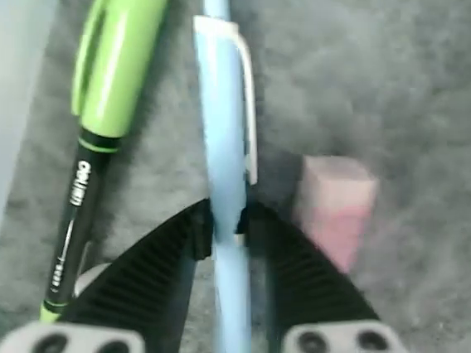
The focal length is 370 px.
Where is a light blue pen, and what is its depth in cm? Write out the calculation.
Pixel: (222, 146)
Edges: (205, 162), (256, 158)
Span in the image = sqrt((256 - 205)^2 + (162 - 158)^2) = 51 px
Physical span ≈ 1.5 cm
Distance from the camera = focal length * physical span / span in the image = 370 * 1.5 / 51 = 10.9 cm
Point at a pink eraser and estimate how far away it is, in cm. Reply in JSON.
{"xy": [333, 208], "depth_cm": 10.6}
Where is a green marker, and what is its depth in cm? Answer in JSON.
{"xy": [109, 79], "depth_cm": 9.4}
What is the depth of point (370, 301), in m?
0.14
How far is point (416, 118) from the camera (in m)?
0.11
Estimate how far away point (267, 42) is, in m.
0.10
